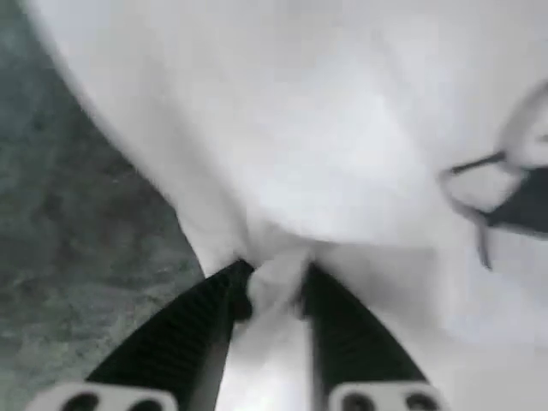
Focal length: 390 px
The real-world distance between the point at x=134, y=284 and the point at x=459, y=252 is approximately 0.100 m.
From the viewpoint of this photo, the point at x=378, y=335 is 0.094 m away.
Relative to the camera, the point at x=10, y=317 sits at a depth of 0.129 m.
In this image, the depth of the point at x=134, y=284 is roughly 0.123 m.
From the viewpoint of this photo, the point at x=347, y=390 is 0.074 m away.
